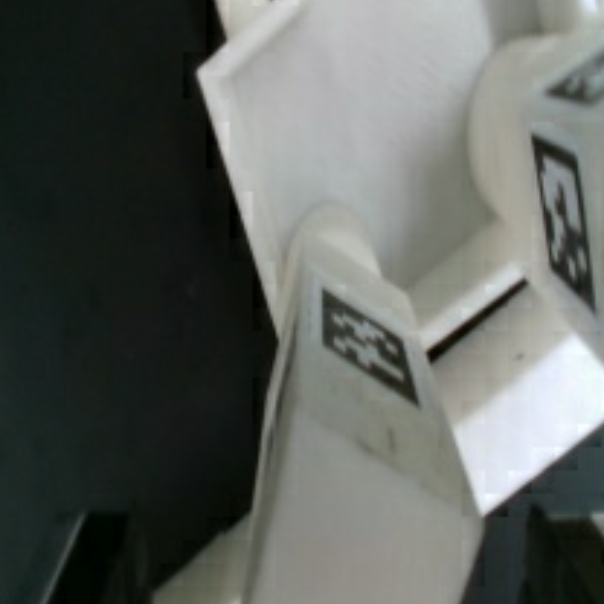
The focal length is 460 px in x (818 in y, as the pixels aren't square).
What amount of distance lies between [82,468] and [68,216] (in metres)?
0.055

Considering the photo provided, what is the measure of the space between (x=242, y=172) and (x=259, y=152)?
23 millimetres

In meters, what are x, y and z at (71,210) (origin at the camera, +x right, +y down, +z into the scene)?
(-0.079, -0.018, 0.159)

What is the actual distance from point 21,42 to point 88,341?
0.196 ft

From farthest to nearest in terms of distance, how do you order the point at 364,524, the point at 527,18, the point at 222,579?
the point at 222,579
the point at 527,18
the point at 364,524

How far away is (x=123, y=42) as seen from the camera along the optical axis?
0.149 meters

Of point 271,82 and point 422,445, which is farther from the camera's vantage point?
point 271,82

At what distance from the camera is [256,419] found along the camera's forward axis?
0.558 ft

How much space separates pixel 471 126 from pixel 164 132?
0.328 feet

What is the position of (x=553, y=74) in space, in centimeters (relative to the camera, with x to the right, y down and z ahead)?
(5.9, -3.0, 10.7)

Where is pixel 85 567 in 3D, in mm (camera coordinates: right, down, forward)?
(-34, 23, 72)

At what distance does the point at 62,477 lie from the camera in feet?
0.578

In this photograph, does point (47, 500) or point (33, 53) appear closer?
point (33, 53)

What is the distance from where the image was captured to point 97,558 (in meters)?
0.073

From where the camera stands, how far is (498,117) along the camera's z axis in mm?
122

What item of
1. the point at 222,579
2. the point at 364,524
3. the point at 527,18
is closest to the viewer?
the point at 364,524

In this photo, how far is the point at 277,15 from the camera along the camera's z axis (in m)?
0.123

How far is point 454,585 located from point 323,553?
20 millimetres

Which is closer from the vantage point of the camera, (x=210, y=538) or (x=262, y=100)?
(x=262, y=100)

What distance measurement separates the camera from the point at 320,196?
15.3 cm

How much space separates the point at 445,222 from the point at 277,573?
0.104 metres

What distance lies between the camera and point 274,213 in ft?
0.506

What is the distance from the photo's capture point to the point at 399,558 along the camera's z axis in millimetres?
72
